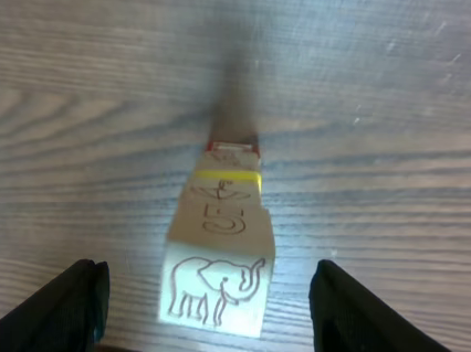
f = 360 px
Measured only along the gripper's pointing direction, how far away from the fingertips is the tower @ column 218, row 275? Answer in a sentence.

Projected onto the approach axis, the distance from the fingertips to the tower @ column 218, row 275 comes to 0.6 centimeters.

